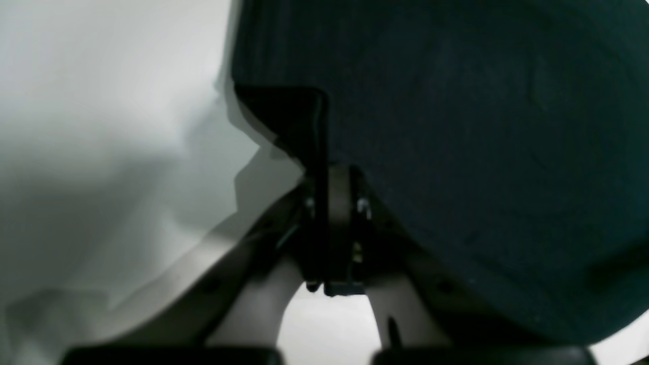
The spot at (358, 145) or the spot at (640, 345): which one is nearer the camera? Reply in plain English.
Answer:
The spot at (358, 145) is closest.
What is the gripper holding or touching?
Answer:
The gripper appears to be holding or touching an edge of a dark piece of cloth.
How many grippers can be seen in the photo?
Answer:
There is one gripper, coming in from the bottom of the photo.
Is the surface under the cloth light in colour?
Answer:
Yes, the surface is white or light grey.
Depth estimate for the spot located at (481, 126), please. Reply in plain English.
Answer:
Roughly 6.5 inches from the viewpoint.
